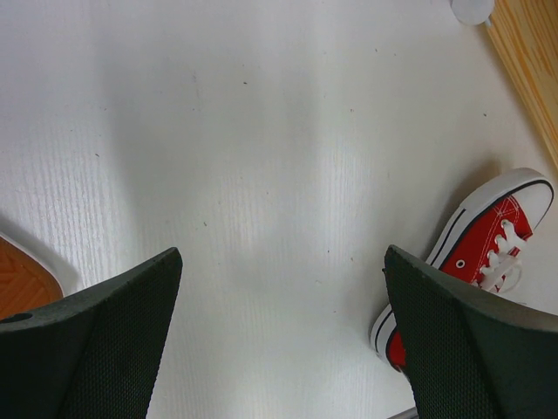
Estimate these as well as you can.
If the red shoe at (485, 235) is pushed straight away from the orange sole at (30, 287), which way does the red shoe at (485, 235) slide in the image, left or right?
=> Right.
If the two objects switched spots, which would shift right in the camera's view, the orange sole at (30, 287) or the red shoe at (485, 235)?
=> The orange sole.
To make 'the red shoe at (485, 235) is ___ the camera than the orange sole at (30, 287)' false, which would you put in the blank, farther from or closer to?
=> Closer to.
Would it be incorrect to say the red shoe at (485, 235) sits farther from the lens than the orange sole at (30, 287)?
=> No.
